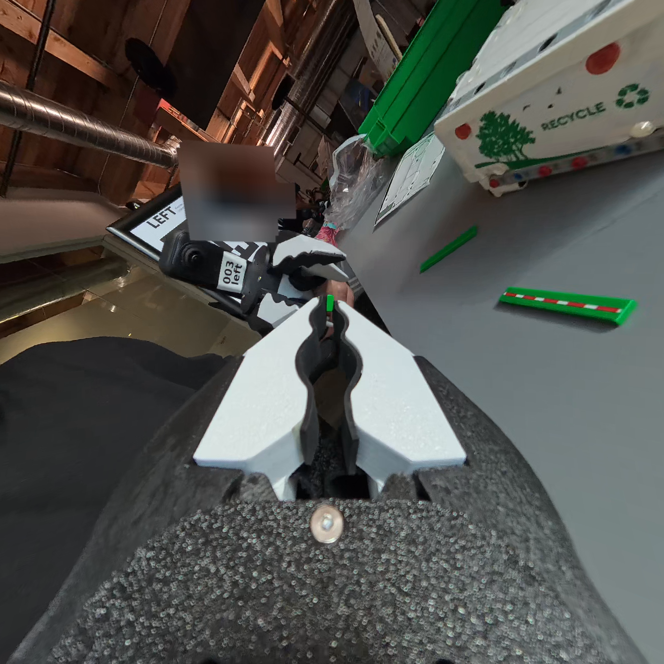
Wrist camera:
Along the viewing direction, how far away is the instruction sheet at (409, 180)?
15.3 inches
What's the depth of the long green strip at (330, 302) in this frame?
5.3 inches
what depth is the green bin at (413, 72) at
18.3 inches
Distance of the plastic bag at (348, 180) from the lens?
25.8 inches
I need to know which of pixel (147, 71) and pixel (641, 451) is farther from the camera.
pixel (147, 71)
